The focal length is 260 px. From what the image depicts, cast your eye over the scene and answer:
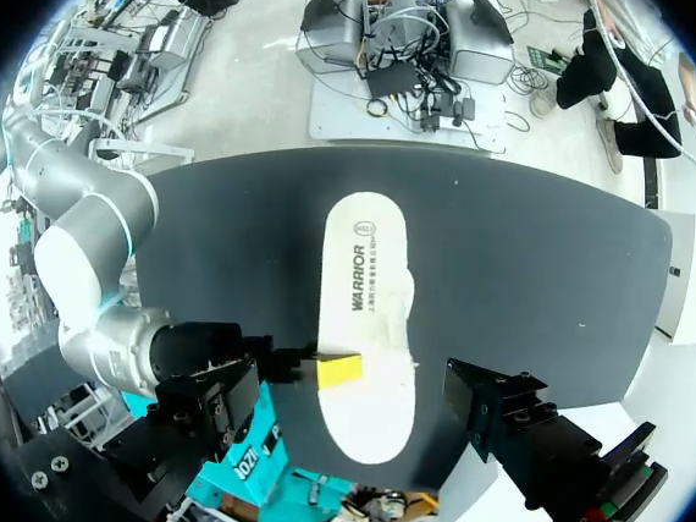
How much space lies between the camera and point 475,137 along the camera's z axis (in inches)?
31.98

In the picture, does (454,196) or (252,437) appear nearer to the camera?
(454,196)

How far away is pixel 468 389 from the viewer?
0.249 ft

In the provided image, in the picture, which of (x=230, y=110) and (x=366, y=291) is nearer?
(x=366, y=291)

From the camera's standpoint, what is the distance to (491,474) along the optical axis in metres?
0.22

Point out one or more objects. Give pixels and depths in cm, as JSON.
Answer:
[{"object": "insole", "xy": [366, 280], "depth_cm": 20.1}]

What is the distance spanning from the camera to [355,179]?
32.5cm

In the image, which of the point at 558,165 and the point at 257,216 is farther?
the point at 558,165

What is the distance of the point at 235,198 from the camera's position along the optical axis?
376 mm

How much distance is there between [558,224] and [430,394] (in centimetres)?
32.0

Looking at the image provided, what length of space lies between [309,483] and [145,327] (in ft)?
4.85

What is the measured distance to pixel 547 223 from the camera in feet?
0.88

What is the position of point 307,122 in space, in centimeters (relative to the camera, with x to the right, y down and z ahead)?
(-18.3, -62.5, 103.7)

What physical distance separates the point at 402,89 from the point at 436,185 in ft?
2.59

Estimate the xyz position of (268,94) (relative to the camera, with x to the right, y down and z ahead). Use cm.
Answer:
(-39.9, -84.0, 105.7)

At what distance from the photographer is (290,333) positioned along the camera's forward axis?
1.292ft

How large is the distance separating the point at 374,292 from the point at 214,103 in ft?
5.08

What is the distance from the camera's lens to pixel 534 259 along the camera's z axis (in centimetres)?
28.2
